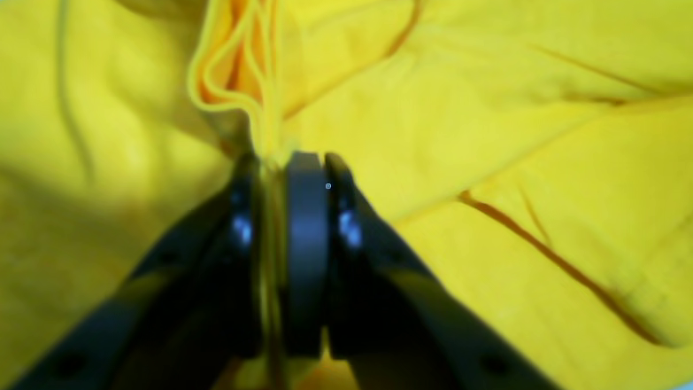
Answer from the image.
Of the point at (404, 194) and the point at (352, 223), the one sitting further away is the point at (404, 194).
The depth of the point at (39, 310) is six inches.
The distance from the camera to the point at (582, 178) is seven inches.
In camera coordinates, the point at (397, 170) has a depth of five inches.
The camera is separated from the point at (298, 79) by six inches.
The distance between the lens and the point at (37, 322) is six inches.
